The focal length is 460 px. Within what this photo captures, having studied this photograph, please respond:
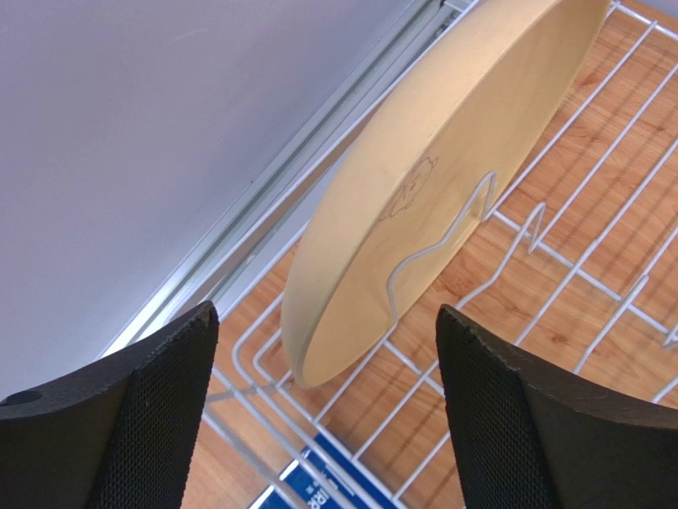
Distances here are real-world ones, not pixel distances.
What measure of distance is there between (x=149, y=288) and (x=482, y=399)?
27.7cm

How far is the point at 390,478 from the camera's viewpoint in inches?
10.45

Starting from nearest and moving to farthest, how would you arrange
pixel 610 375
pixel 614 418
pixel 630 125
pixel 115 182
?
pixel 614 418
pixel 115 182
pixel 610 375
pixel 630 125

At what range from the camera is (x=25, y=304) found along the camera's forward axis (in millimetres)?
247

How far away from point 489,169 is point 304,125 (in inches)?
6.60

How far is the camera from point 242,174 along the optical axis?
0.335 meters

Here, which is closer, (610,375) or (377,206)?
(377,206)

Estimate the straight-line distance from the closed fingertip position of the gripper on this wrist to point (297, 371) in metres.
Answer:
0.025

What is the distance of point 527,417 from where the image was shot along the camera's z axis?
0.081 metres

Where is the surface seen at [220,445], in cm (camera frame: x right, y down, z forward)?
(-7.3, 11.8, 28.0)

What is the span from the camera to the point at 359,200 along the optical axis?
114 millimetres

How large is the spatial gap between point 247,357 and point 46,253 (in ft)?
0.430

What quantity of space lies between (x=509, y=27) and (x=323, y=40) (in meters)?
0.238

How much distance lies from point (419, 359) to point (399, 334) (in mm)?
19

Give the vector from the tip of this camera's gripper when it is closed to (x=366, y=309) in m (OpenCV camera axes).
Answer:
(0.017, 0.005, 0.067)

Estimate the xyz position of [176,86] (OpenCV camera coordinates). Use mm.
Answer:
(-88, -90, 245)

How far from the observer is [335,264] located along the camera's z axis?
12.0 centimetres

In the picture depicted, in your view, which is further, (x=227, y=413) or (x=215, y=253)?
(x=215, y=253)

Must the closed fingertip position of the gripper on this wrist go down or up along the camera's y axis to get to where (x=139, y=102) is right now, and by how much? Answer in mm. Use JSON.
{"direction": "up", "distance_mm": 98}

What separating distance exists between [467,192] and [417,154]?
139 mm

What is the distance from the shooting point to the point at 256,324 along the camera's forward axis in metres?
0.303

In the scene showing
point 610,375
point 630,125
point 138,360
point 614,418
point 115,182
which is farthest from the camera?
point 630,125

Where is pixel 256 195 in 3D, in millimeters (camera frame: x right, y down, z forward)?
(-63, -44, 343)

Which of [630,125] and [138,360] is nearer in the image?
[138,360]

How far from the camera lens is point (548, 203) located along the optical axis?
0.315 meters

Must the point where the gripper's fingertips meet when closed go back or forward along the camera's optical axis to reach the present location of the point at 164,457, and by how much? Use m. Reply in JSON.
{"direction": "back", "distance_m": 0.048}

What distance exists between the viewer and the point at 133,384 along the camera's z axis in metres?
0.085
